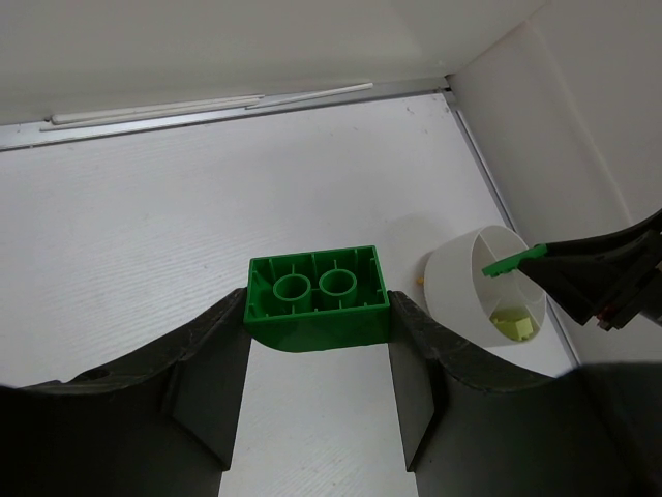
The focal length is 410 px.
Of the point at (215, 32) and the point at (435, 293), the point at (435, 293) is lower.
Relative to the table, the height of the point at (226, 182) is 0.0 centimetres.
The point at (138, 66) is 4.6 centimetres above the table.
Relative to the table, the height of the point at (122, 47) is 7.1 centimetres.
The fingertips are 24.9 centimetres off the table.
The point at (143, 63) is 4.8 centimetres above the table.
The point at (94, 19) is 10.1 centimetres above the table.
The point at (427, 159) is 0.0 centimetres above the table.
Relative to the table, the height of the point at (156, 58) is 5.6 centimetres.
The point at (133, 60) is 5.4 centimetres above the table.
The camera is 37.5 centimetres above the table.
